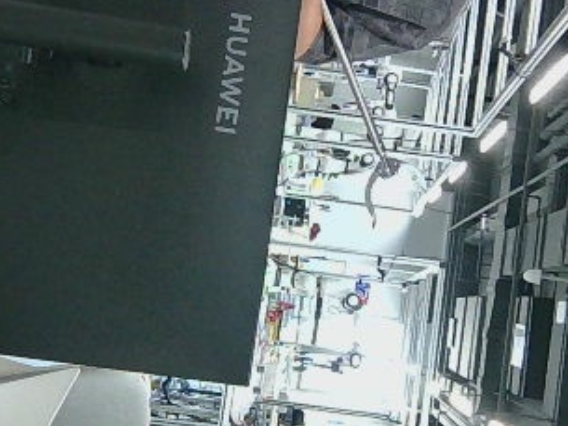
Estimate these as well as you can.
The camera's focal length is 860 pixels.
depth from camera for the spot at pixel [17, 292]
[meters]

About 0.78 m.

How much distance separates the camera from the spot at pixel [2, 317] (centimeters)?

Depth: 78 cm.

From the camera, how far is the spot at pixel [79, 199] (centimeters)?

77 cm, roughly.

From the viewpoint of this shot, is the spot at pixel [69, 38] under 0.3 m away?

No

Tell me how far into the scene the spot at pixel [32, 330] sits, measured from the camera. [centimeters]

I'd say 78 cm.

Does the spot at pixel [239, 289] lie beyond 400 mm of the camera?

Yes

